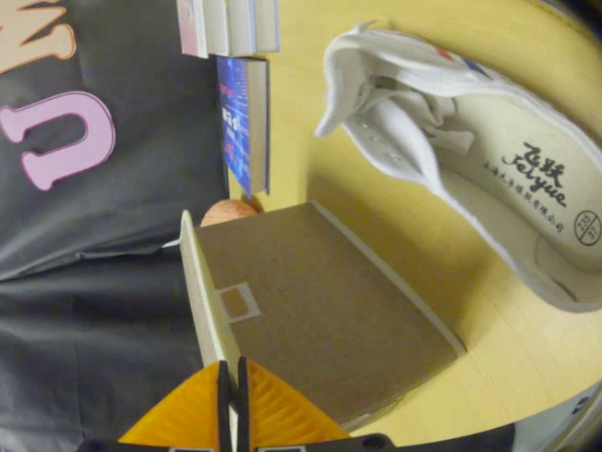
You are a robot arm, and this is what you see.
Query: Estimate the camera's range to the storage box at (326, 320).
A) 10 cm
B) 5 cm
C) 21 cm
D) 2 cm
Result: C)
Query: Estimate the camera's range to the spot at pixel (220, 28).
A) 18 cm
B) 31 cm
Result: B)
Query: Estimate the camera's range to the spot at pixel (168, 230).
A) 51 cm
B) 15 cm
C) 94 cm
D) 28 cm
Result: C)
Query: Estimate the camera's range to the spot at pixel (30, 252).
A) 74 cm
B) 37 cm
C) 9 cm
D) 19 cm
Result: A)
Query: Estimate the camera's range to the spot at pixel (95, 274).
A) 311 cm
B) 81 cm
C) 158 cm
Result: B)
